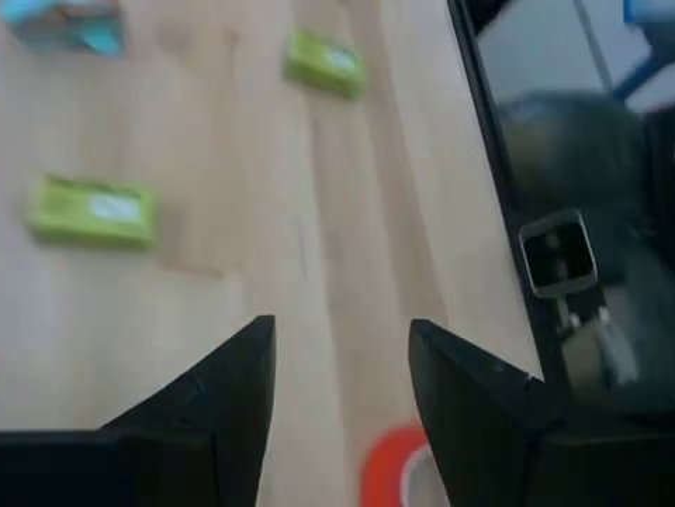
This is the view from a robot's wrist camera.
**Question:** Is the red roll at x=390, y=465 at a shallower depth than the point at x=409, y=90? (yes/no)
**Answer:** yes

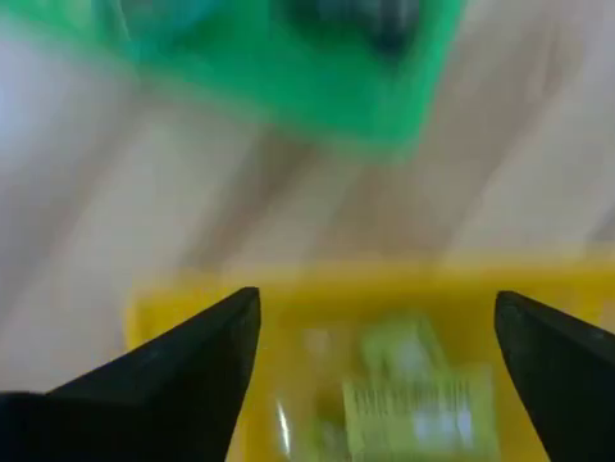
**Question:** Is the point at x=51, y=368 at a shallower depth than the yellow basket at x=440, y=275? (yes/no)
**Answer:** no

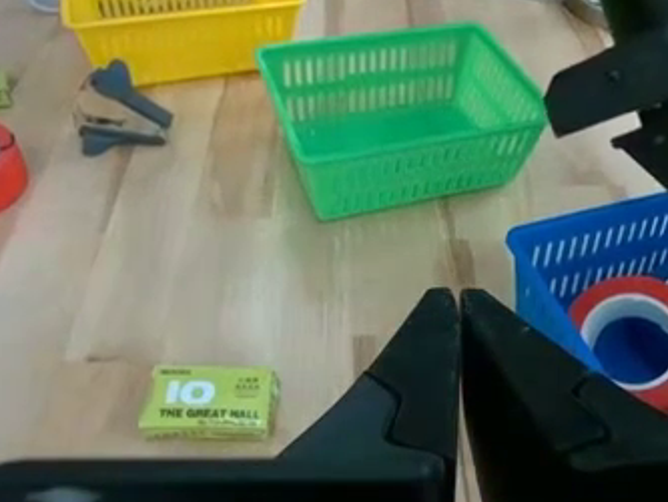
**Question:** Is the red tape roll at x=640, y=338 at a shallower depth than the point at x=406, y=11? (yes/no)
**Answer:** yes

